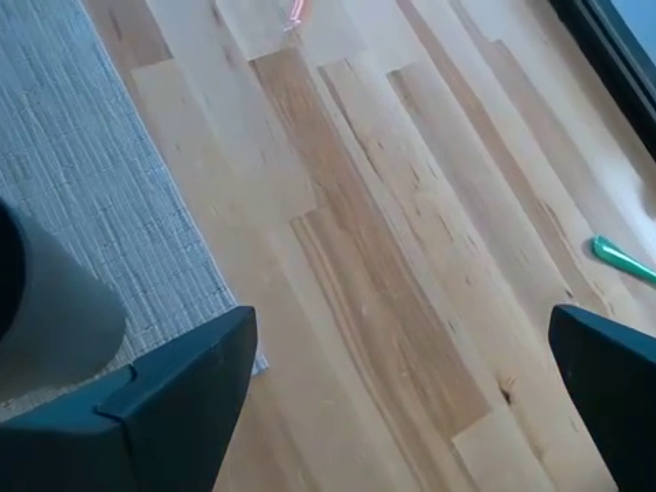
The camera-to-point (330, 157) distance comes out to 12in.
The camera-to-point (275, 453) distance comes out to 10in.
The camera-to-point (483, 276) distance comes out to 12in.
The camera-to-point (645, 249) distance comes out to 13in.
